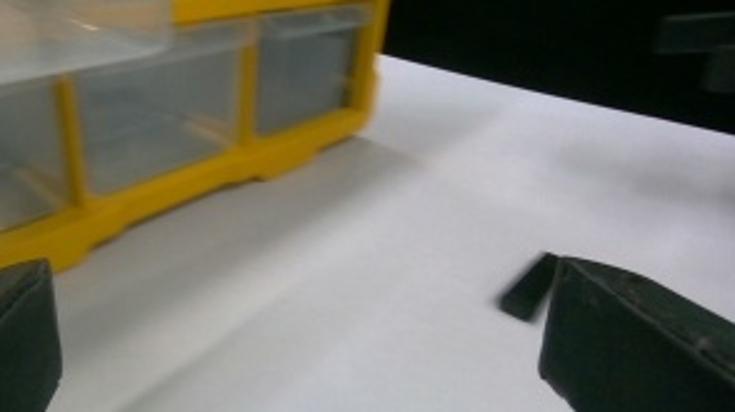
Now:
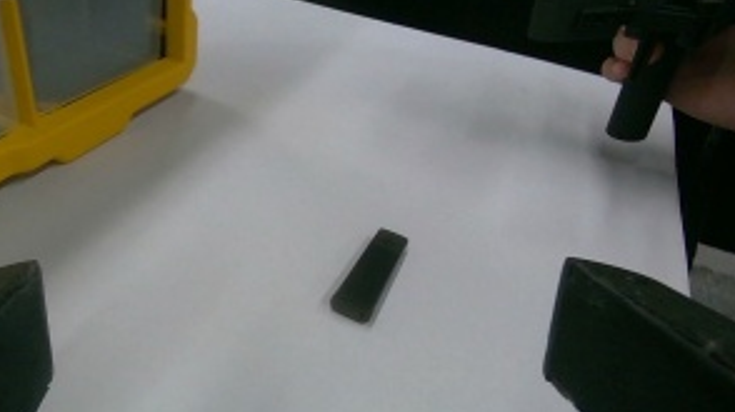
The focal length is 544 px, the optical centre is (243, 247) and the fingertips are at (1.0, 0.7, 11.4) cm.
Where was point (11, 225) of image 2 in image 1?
[223, 220]
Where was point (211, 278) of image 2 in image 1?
[388, 273]
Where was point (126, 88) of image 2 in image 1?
[314, 128]
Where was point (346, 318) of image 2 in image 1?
[510, 315]
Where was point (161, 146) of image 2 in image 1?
[340, 175]
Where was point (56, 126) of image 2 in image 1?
[263, 148]
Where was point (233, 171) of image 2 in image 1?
[405, 198]
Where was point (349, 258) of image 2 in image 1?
[515, 271]
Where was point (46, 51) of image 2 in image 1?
[263, 90]
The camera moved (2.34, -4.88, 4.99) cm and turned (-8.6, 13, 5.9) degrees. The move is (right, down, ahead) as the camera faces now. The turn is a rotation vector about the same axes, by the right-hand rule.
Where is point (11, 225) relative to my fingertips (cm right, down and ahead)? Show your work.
Match in image 1: (223, 220)
Lens distortion: small
Corrected for the turn = (223, 220) rotated by (8.6, -13, -5.9) degrees = (87, 143)
Shift in y = 143 − 225 = -82 px
Pixels from centre = 143 − 247 = -104 px
Depth = (focal length × move down − pixels from centre × move ahead) / shift = (544 × (-4.88) − (-104) × 4.99) / (-82) = (-2654.72 − (-518.96)) / (-82) = -2135.76 / (-82) = 26.0 cm
Right of the camera = (x − centre x) × depth / focal length = (11 − 243) × 26.0 / 544 = -11.1 cm
Down from the camera = (y − centre y) × depth / focal length = (225 − 247) × 26.0 / 544 = -1.1 cm
Offset = (right, down, depth) − fingertips = (-11.1, -1.1, 26.0) − (1.0, 0.7, 11.4) = (-12.1, -1.8, 14.6) cm
If I closed now, would that point be between the fingertips? no
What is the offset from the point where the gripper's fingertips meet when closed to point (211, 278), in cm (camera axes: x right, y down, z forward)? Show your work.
Match in image 1: (388, 273)
Lens distortion: small
Corrected for the turn = (388, 273) rotated by (8.6, -13, -5.9) degrees = (259, 183)
Shift in y = 183 − 278 = -95 px
Pixels from centre = 183 − 247 = -64 px
Depth = (focal length × move down − pixels from centre × move ahead) / shift = (544 × (-4.88) − (-64) × 4.99) / (-95) = (-2654.72 − (-319.36)) / (-95) = -2335.36 / (-95) = 24.6 cm
Right of the camera = (x − centre x) × depth / focal length = (211 − 243) × 24.6 / 544 = -1.4 cm
Down from the camera = (y − centre y) × depth / focal length = (278 − 247) × 24.6 / 544 = 1.4 cm
Offset = (right, down, depth) − fingertips = (-1.4, 1.4, 24.6) − (1.0, 0.7, 11.4) = (-2.4, 0.7, 13.2) cm
If I closed now, would that point be between the fingertips? no
